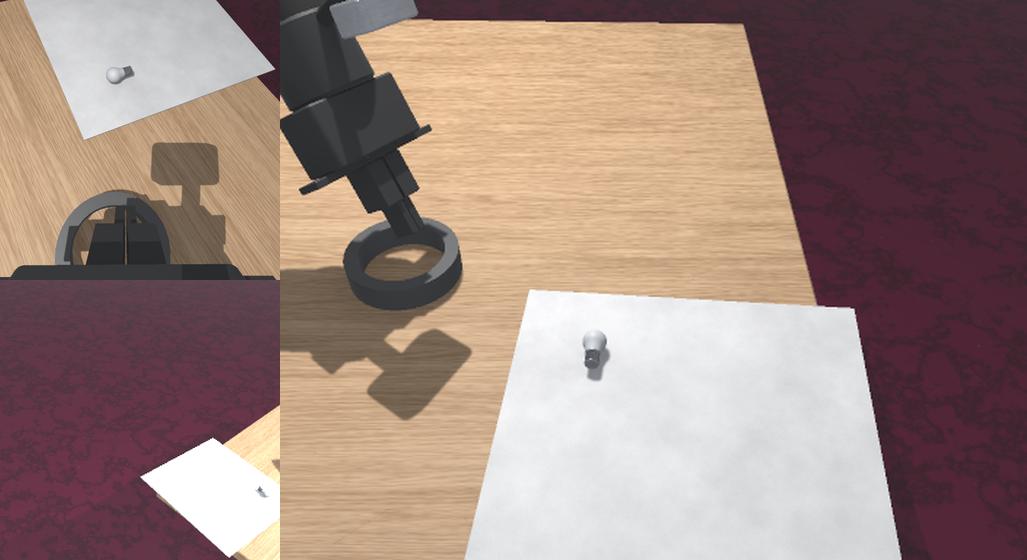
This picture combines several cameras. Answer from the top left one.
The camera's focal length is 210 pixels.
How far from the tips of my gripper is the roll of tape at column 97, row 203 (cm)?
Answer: 4
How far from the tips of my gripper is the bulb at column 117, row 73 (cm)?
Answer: 18
